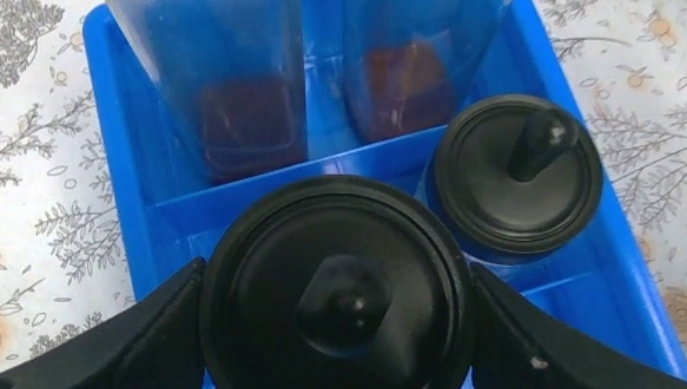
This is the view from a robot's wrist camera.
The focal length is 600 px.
1. What's the 3D distance point (382, 25) to point (560, 100)? Answer in cm. Just the number.
8.9
2. For this image, determine the depth of point (382, 25). Answer in cm. Just the number.
22.1
3. What's the range from the camera to point (344, 75)? Answer in cm. Just the number.
31.5
4. Is point (79, 364) nearer the camera than point (185, 68), or is it the reverse?
point (79, 364)
5. As seen in the photo, which lies farther from the camera: point (465, 31) or point (286, 345)?
point (465, 31)
6. What distance separates point (560, 100) from the camera? Answer in cm. Just the number.
25.5
